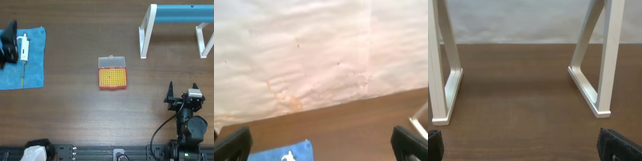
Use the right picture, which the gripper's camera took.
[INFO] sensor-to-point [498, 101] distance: 0.382 m
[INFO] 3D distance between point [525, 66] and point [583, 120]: 0.213 m
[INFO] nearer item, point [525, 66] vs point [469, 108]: point [469, 108]
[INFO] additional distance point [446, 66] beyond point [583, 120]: 0.114 m
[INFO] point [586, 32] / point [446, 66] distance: 0.346 m
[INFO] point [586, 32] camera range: 0.405 m
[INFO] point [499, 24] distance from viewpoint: 0.583 m
